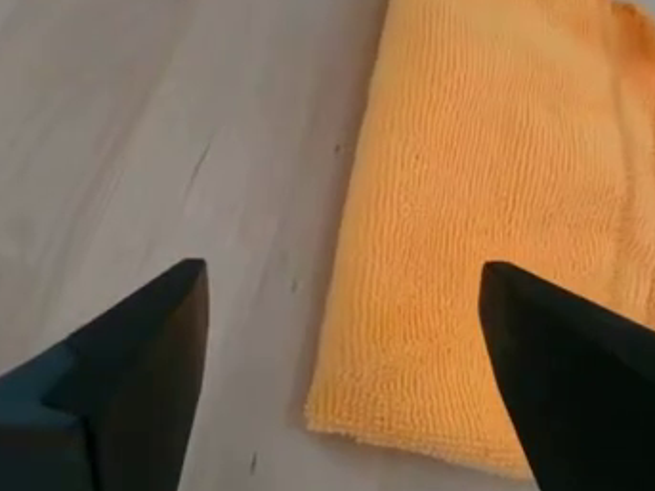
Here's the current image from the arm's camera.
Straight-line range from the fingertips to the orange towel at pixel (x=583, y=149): thirteen centimetres.
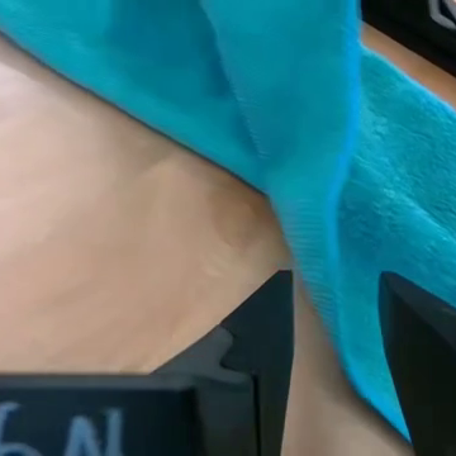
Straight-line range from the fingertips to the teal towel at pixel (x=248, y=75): eight centimetres.
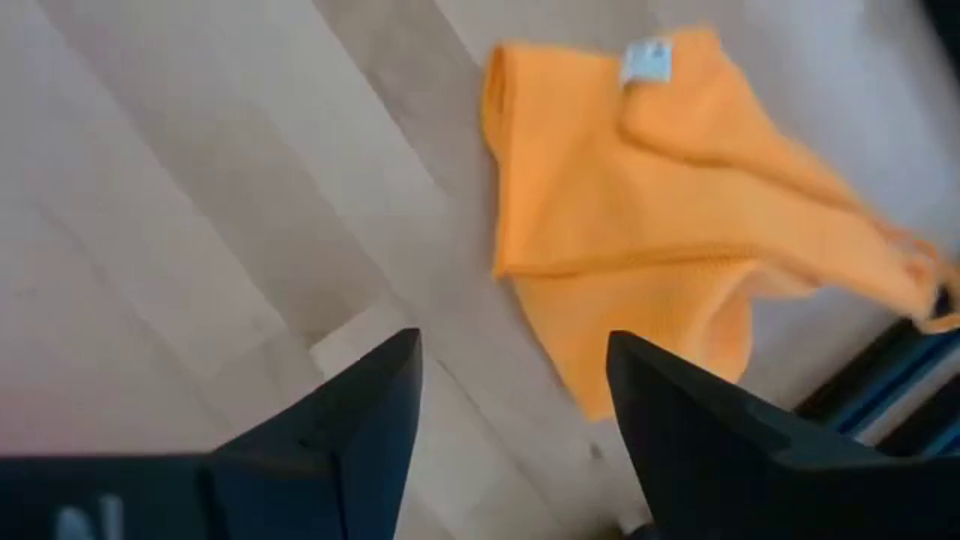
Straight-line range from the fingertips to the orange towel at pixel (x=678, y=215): eleven centimetres.
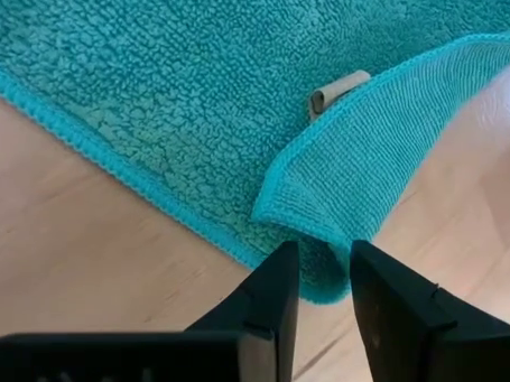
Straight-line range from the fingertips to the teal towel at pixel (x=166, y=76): seven centimetres.
